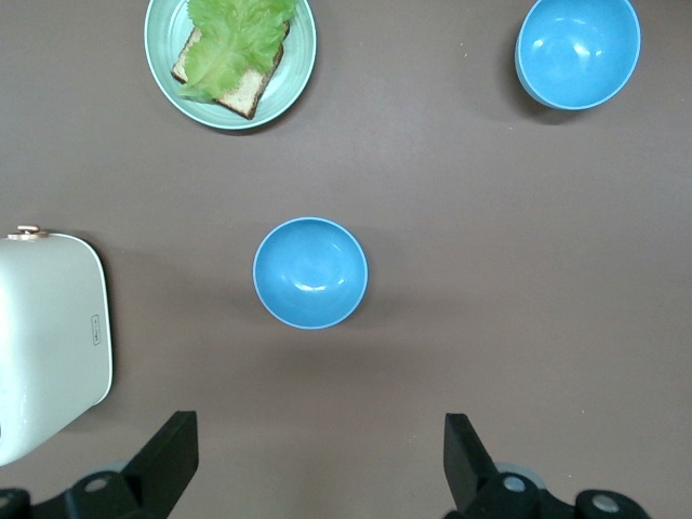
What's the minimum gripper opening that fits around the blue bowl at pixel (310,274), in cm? Somewhere near 13.8cm.
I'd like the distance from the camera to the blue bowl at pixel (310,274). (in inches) The camera is 21.2in from the blue bowl at pixel (310,274).
